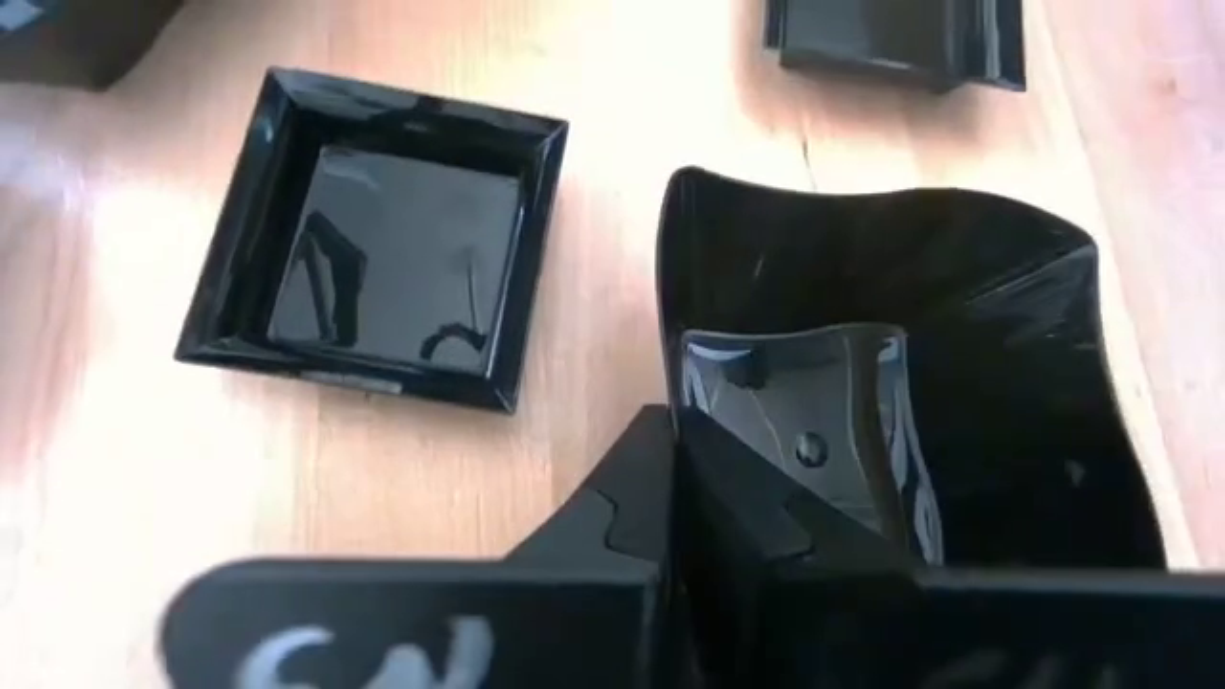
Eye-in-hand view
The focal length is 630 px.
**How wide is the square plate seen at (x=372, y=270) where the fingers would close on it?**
It measures about 6.1 centimeters.

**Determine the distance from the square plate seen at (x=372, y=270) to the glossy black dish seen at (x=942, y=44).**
My estimate is 14.9 centimeters.

